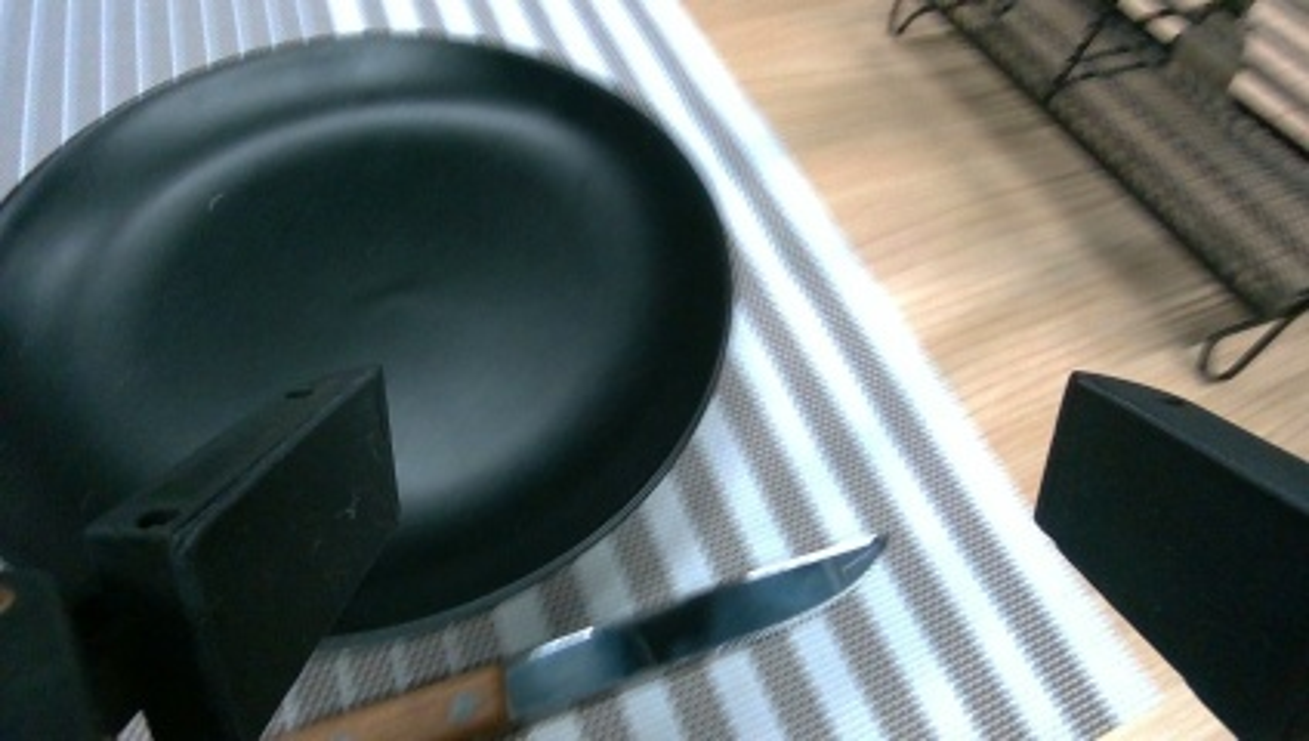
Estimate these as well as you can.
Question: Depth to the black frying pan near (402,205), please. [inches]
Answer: 9.0 in

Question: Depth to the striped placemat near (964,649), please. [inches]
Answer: 6.8 in

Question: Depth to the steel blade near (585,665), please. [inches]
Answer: 6.3 in

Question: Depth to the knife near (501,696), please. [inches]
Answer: 6.0 in

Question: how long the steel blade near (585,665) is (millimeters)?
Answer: 103 mm

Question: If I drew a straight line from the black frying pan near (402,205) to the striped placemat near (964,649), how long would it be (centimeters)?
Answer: 21.8 cm

